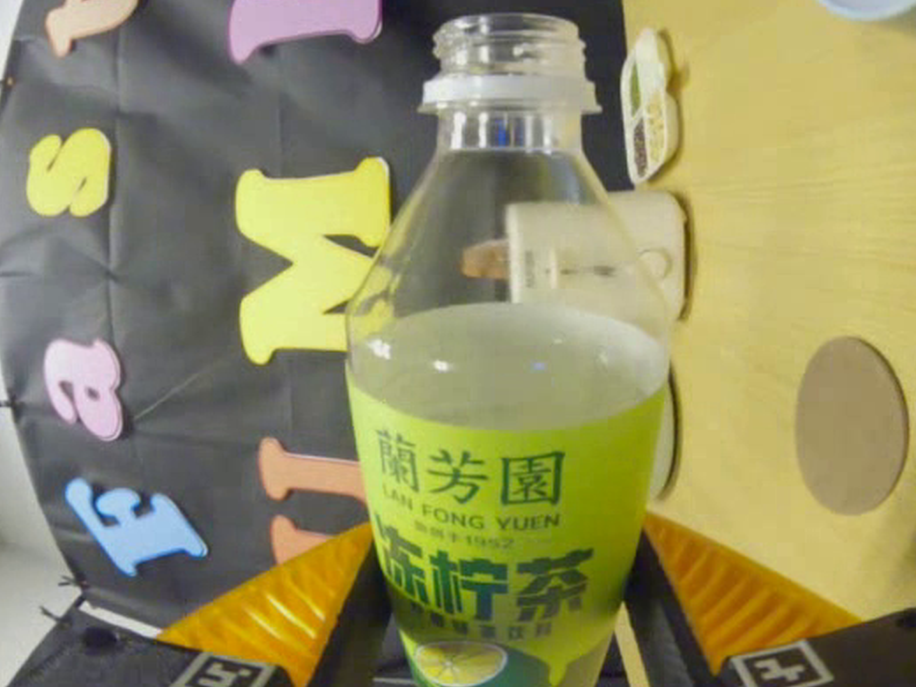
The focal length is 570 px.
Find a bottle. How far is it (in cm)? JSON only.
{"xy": [506, 312], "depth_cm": 8.8}
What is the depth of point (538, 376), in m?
0.086
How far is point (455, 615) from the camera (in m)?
0.095
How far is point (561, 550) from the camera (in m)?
0.091
